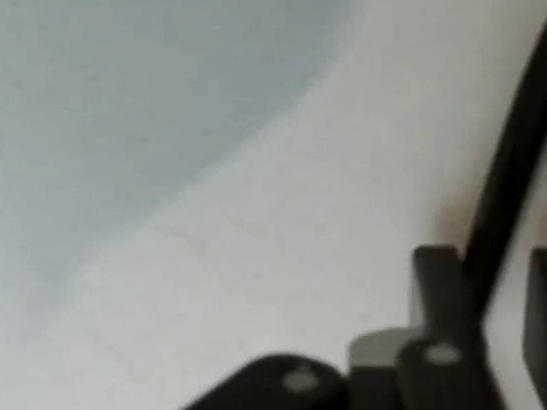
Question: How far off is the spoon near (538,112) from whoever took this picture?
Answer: 151 mm

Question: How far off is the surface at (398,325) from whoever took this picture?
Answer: 178 mm

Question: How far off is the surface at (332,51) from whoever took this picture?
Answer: 153 mm

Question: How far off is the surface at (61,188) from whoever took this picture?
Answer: 169 mm

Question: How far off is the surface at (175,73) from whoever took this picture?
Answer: 157 mm

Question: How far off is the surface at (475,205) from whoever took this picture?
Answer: 164 mm

